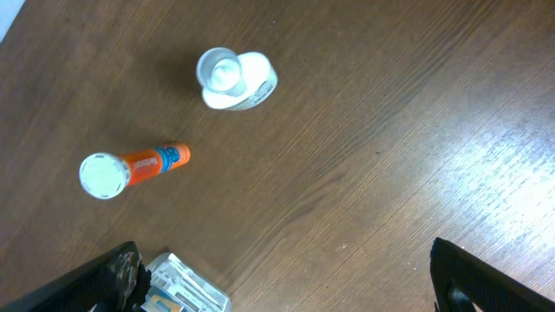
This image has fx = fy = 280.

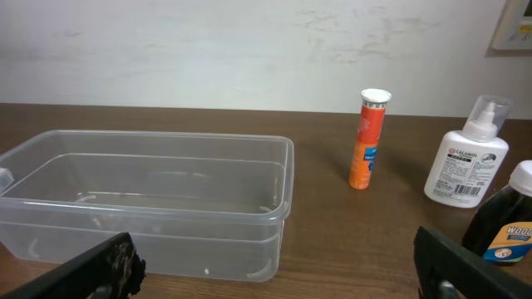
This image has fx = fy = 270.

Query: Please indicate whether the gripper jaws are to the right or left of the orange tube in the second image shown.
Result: left
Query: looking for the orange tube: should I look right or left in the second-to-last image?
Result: left
